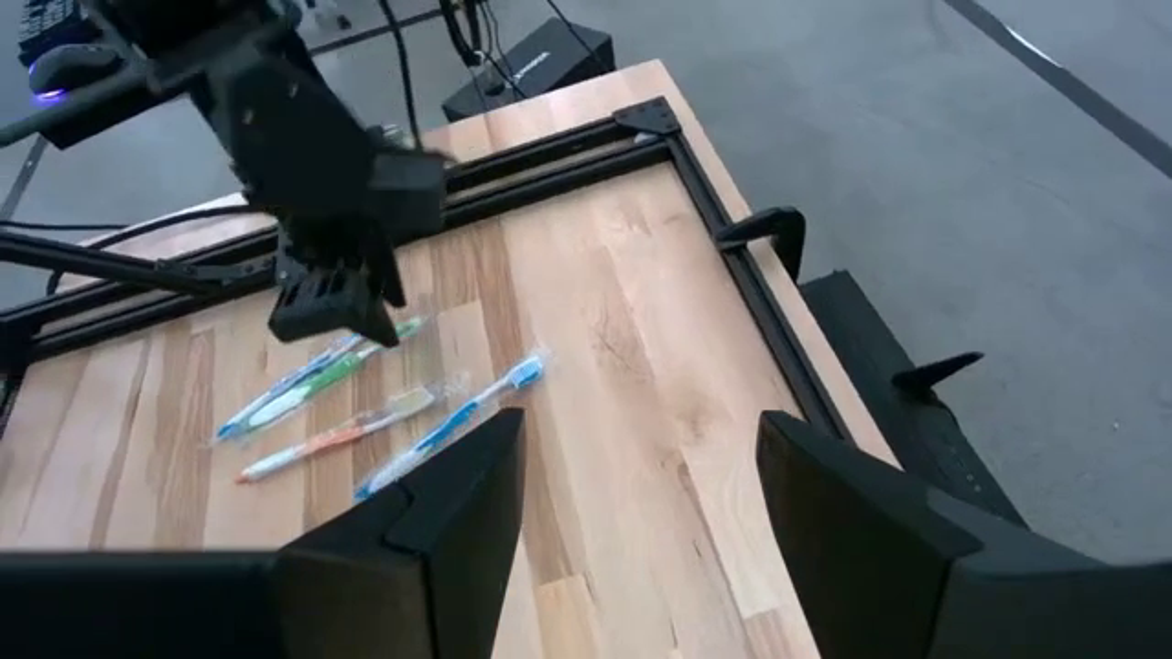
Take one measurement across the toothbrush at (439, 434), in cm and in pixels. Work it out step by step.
True span ≈ 18.5 cm
Opposite edges: (355, 496), (542, 361)
Apparent span = √((542 − 355)² + (496 − 361)²) = 231 px
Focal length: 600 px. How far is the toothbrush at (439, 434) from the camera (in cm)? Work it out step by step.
Depth = focal length × true span / apparent span = 600 × 18.5 / 231 = 48.1 cm
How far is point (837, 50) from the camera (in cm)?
205.2
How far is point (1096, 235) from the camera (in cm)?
147.1
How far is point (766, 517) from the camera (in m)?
0.41
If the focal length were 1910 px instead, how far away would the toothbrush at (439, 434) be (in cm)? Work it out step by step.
Depth = focal length × true span / apparent span = 1910 × 18.5 / 231 = 153.0 cm
